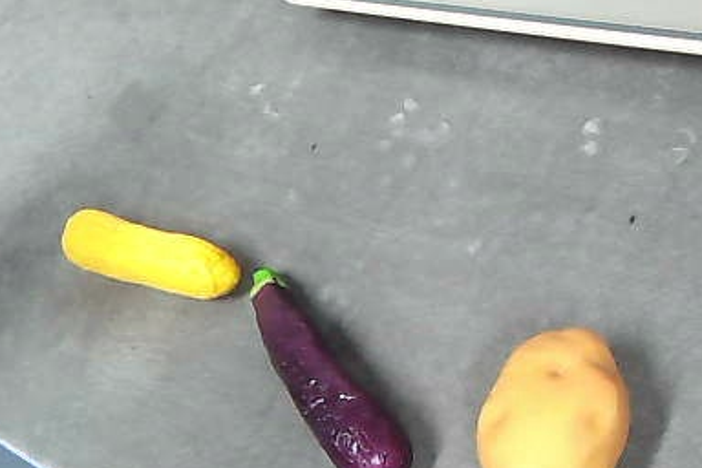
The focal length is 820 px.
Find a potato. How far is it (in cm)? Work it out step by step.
Pixel: (553, 421)
Edges: (487, 402), (621, 451)
Size in the image = √((621 - 487)² + (451 - 402)²) = 143 px
Real size ≈ 6.1 cm
Depth = focal length × real size / size in the image = 820 × 6.1 / 143 = 35.0 cm
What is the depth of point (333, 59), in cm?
56.3
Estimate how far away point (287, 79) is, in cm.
57.0
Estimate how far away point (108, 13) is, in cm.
66.9
